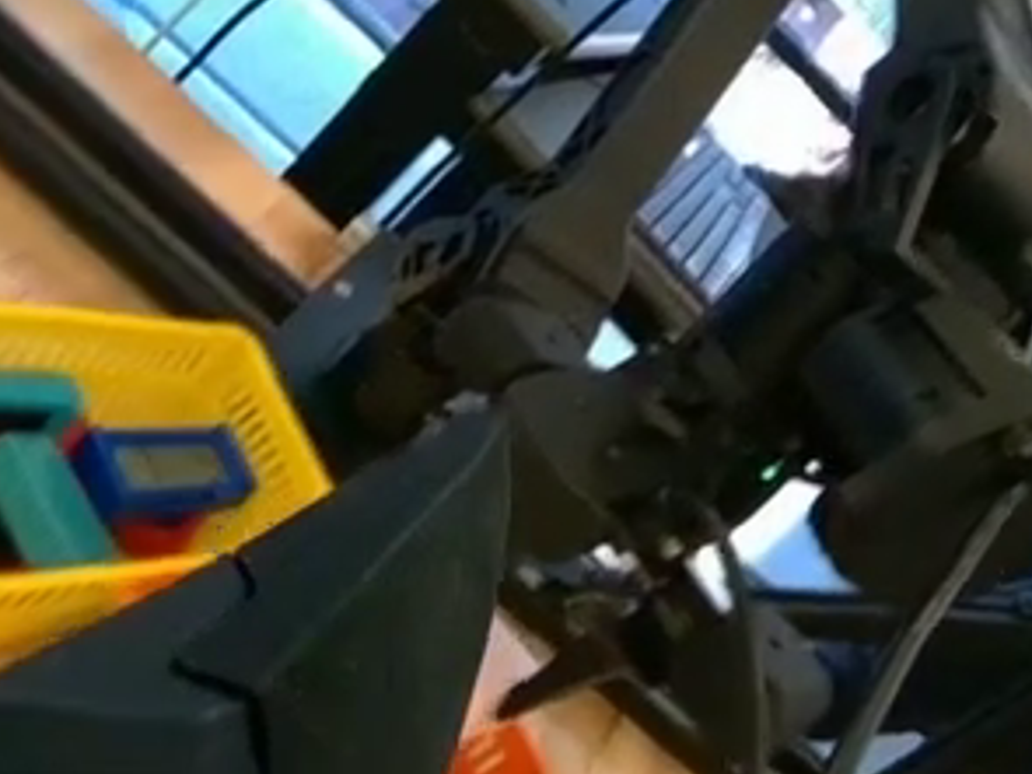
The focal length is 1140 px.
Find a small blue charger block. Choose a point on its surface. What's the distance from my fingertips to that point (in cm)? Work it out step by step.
Where the fingertips would meet: at (780, 468), depth ≈ 11.0 cm
Small blue charger block: at (162, 474), depth ≈ 43.4 cm
Ahead = object depth − fingertip depth = 43.4 − 11.0 = 32.4 cm
Right of the fingertips ≈ -20.7 cm
Down from the fingertips ≈ 5.9 cm
Distance = √(ahead² + right² + down²) = √(32.4² + (-20.7)² + 5.9²) = 38.9 cm
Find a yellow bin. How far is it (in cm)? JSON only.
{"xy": [162, 369], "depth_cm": 46.4}
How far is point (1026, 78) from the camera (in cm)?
36.9
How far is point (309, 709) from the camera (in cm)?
6.4
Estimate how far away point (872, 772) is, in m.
0.651
